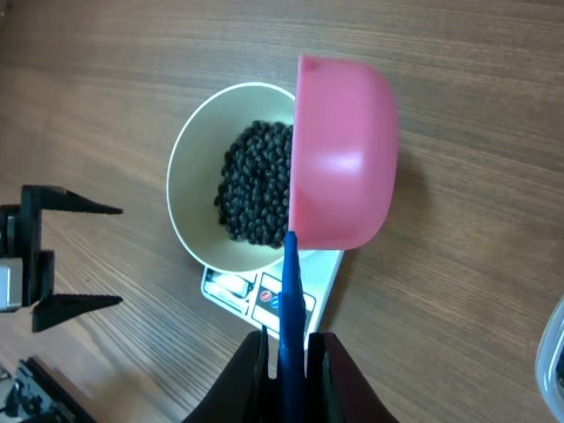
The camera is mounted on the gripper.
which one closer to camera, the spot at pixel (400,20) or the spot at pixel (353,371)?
the spot at pixel (353,371)
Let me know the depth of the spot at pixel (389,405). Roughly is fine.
approximately 36 centimetres
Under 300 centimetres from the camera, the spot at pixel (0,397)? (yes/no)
yes
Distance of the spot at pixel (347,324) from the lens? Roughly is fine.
approximately 38 centimetres
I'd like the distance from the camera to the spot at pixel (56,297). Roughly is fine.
approximately 41 centimetres
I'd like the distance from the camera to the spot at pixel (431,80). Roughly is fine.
approximately 36 centimetres
